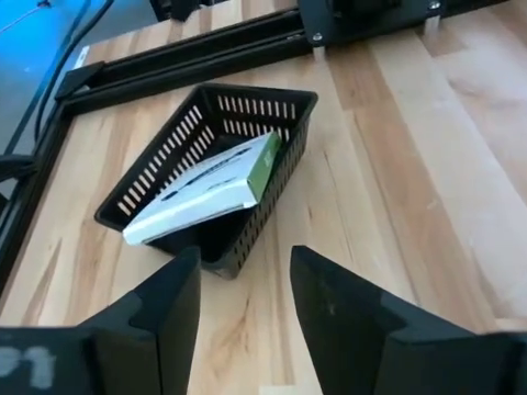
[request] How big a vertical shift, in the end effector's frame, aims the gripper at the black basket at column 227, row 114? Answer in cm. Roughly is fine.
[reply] up 2 cm
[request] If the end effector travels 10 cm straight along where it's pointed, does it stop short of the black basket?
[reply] yep
